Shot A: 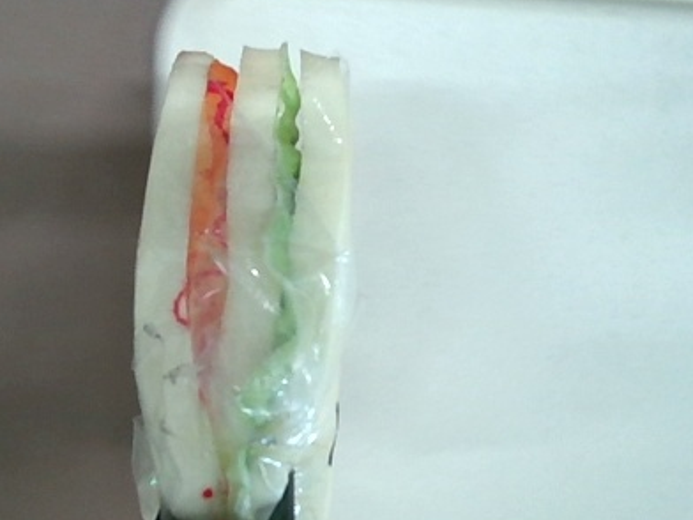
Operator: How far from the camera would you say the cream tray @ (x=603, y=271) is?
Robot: 0.295 m
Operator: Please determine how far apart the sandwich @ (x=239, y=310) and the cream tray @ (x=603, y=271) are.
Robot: 0.212 m
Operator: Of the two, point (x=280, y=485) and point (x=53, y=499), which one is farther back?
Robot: Point (x=53, y=499)
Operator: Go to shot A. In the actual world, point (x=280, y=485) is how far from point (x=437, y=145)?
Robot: 0.178 m
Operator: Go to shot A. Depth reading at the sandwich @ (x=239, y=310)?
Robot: 0.124 m
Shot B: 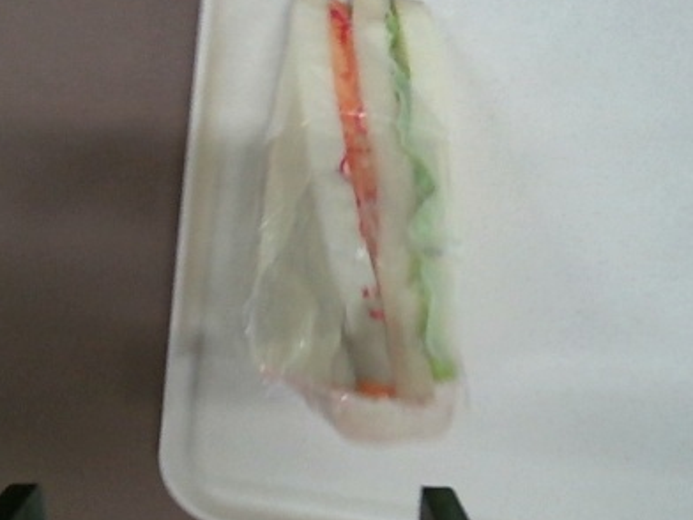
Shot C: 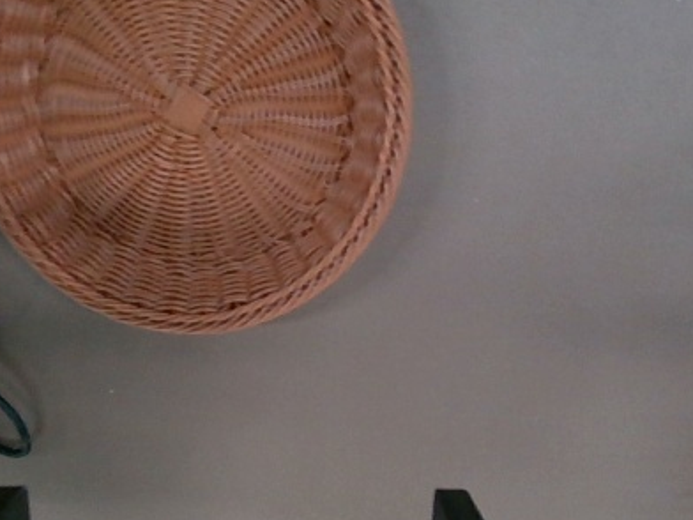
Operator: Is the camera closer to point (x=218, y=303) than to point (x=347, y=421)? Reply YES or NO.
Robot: YES
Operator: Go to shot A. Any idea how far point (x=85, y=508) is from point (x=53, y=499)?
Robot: 0.015 m
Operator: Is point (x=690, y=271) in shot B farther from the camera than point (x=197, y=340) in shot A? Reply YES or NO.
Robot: YES
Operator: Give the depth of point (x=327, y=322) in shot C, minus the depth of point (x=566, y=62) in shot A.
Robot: 0.252 m
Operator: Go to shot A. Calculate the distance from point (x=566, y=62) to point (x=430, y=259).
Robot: 0.091 m
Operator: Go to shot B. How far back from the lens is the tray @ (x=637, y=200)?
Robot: 0.274 m
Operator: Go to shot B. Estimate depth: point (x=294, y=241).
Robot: 0.272 m
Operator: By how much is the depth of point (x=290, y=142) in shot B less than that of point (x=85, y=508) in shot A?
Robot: 0.040 m
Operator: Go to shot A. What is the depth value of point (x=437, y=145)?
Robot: 0.273 m
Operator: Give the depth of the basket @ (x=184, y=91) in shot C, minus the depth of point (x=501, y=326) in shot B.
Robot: 0.180 m
